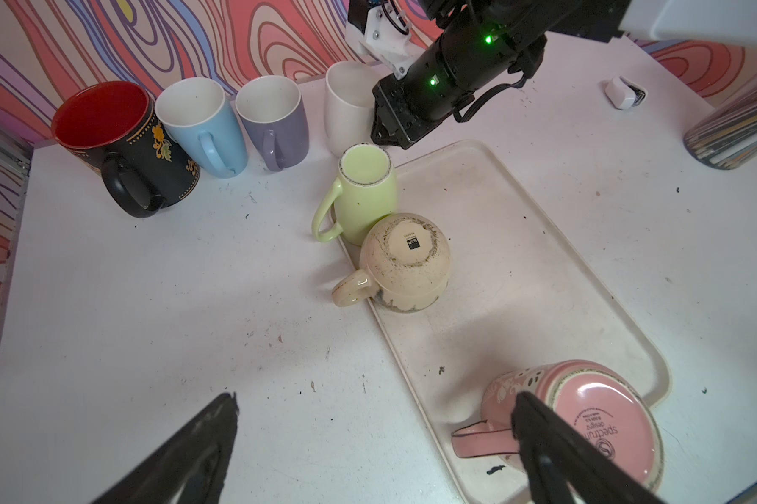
Input: If a cloth is pulled across the picture starting from the right edge, which gets covered first: the pink ghost-print mug located at <585, 392> or the cream mug located at <401, 274>?
Output: the pink ghost-print mug
Input: From the camera's perspective, is 'to the left of the pink ghost-print mug located at <585, 392>' a wrong description of where the green mug located at <361, 194> is?
Output: no
Input: Rejecting the object shown higher in the frame, which of the pink ghost-print mug located at <585, 392> or the white mug located at <350, 115> would be chosen?
Output: the pink ghost-print mug
Input: Towing the pink ghost-print mug located at <585, 392> and the white mug located at <350, 115> away from the lens together, is the white mug located at <350, 115> the trailing one?
Output: no
